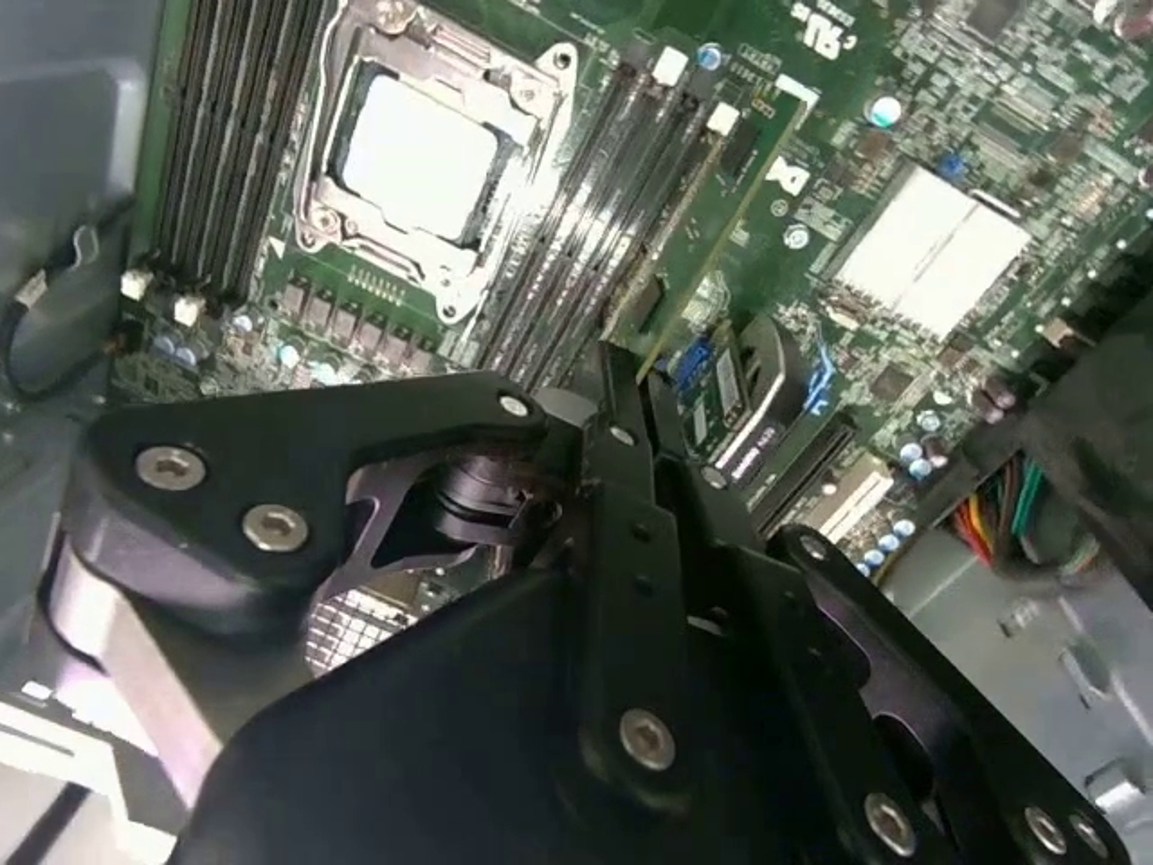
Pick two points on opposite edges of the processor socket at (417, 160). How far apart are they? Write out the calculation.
Real size ≈ 7.7 cm
Opposite edges: (307, 132), (535, 191)
Size in pixels = sqrt((535 - 307)^2 + (191 - 132)^2) = 236 px
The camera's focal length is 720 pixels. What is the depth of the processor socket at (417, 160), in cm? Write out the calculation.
Distance from the camera = focal length * real size / size in pixels = 720 * 7.7 / 236 = 23.5 cm
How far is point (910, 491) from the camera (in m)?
0.274
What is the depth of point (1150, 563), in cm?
17.4
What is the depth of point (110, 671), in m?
0.070
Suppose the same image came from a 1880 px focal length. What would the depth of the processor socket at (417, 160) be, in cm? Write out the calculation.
Distance from the camera = focal length * real size / size in pixels = 1880 * 7.7 / 236 = 61.3 cm
